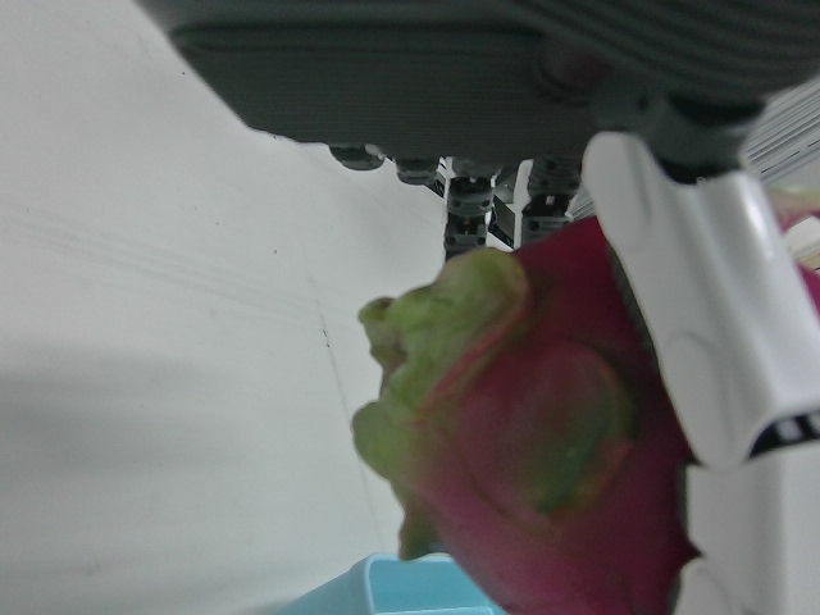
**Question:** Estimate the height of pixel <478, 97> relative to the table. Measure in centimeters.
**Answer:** 30.4 cm.

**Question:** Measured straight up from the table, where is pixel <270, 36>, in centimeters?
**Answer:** 28.7 cm.

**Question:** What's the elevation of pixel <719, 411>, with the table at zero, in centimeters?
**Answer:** 31.0 cm.

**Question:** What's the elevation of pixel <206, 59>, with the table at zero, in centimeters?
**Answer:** 27.7 cm.

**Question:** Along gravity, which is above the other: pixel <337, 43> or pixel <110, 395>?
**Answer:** Pixel <337, 43>.

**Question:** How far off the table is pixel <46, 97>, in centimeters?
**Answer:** 0.0 cm.

